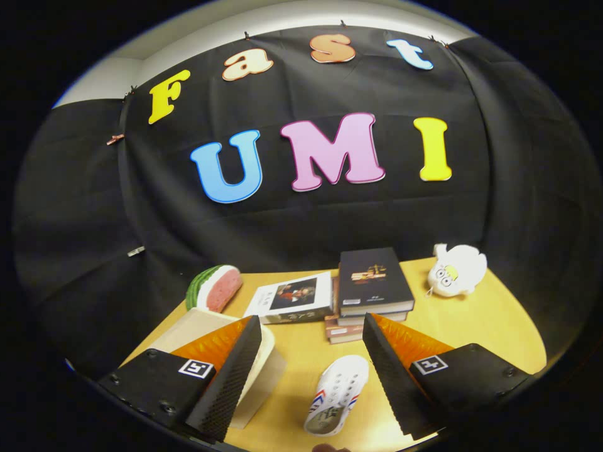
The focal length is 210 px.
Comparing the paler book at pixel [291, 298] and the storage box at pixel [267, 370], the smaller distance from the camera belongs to the storage box.
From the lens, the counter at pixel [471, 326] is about 313 mm away.
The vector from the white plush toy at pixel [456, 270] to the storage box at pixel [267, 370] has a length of 557 mm.
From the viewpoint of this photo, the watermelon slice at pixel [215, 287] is 615 mm away.
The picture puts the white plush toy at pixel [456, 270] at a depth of 448 mm.
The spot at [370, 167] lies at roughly 752 mm from the camera.
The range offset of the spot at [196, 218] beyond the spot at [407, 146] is 231 mm.
